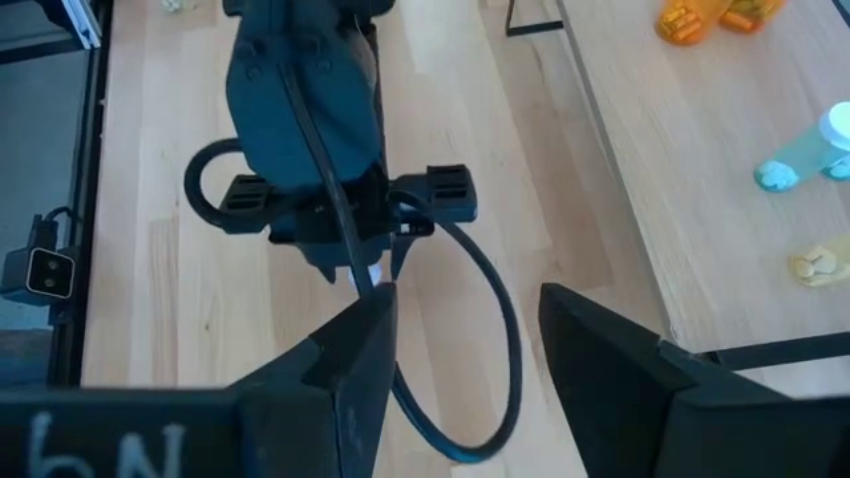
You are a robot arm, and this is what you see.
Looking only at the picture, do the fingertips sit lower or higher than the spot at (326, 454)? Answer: higher
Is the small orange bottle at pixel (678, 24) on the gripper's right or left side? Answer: right
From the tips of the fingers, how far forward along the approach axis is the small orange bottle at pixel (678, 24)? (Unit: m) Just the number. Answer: 0.255
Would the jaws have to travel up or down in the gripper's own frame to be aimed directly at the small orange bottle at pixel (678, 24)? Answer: up
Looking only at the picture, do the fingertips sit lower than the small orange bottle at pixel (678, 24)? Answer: yes
